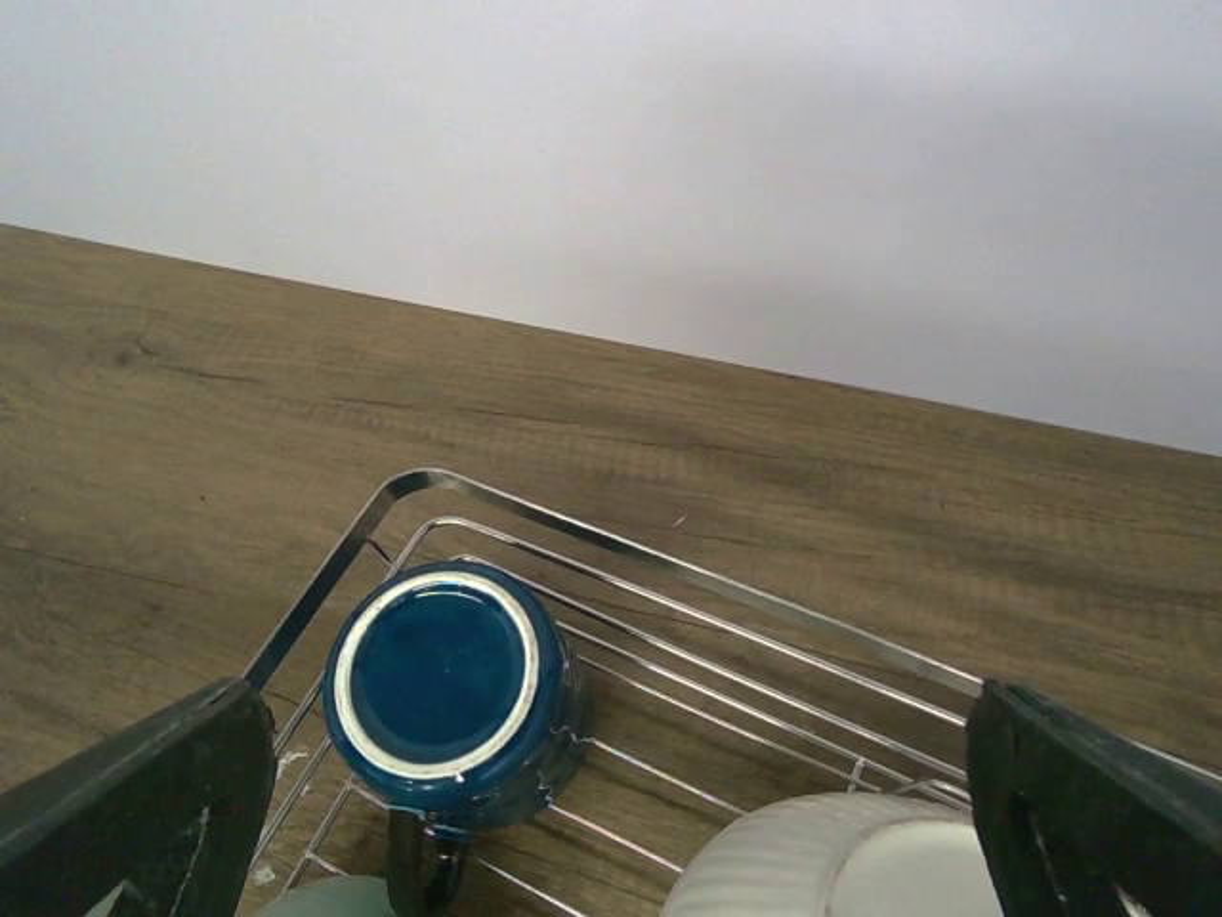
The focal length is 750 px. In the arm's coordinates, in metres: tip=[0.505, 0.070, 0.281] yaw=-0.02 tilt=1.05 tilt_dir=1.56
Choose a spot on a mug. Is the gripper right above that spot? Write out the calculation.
Mug: at (455, 688)
Where the gripper would land: (635, 897)
Error right in the image ≈ -0.059 m
Error up in the image ≈ 0.053 m
Image right, in the arm's axes = (cos(yaw), sin(yaw)) = (cos(-0.02), sin(-0.02)) = (1.000, -0.020)
Image up, in the arm's axes = (-sin(yaw), cos(yaw)) = (0.020, 1.000)
Move = error right × image right + error up × image up = -0.059 × (1.000, -0.020) + 0.053 × (0.020, 1.000) = (-0.058, 0.054) m
Goal = tip + move = (0.505, 0.070) + (-0.058, 0.054) = (0.447, 0.124) m
Length of the move = √((-0.058)² + 0.054²) = 0.079 m
Lined up (within 0.02 m)? 0.079 ≥ 0.02, so no
